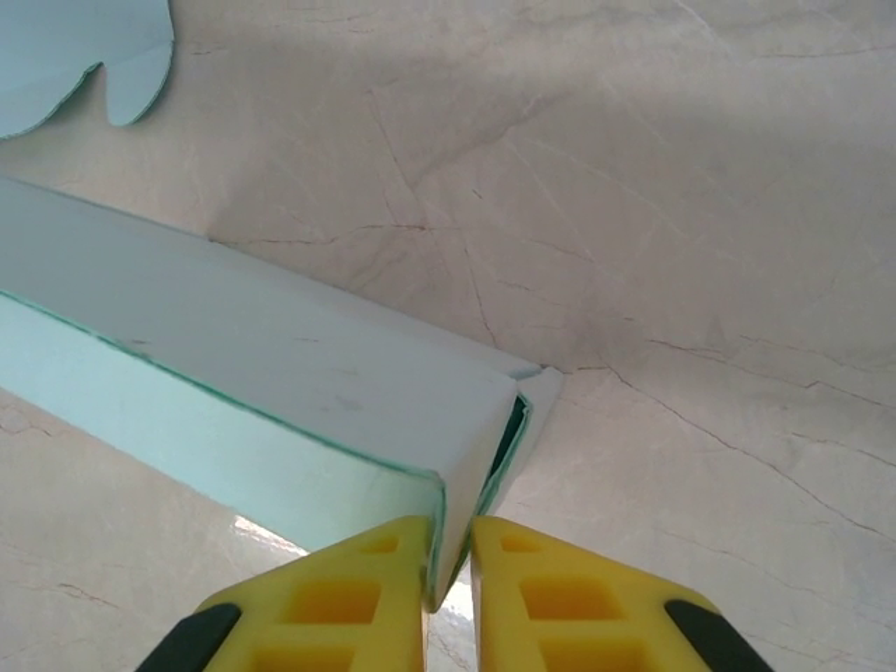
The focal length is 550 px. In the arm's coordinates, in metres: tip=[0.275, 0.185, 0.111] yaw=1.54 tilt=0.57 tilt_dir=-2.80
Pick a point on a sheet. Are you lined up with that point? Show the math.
Sheet: at (56, 58)
Spot straight below the gripper: (514, 461)
Offset right in the picture: about -0.205 m
Offset up in the picture: about 0.176 m
Picture right, in the arm's axes = (cos(yaw), sin(yaw)) = (cos(1.54), sin(1.54)) = (0.031, 1.000)
Picture up, in the arm's axes = (-sin(yaw), cos(yaw)) = (-1.000, 0.031)
Move = offset right * picture right + offset up * picture up = -0.205 * (0.031, 1.000) + 0.176 * (-1.000, 0.031) = (-0.182, -0.200) m
Goal = tip + move = (0.275, 0.185) + (-0.182, -0.200) = (0.093, -0.015) m
Distance to move = sqrt((-0.182)^2 + (-0.200)^2) = 0.270 m
Lined up (within 0.02 m)? 0.270 >= 0.02, so no
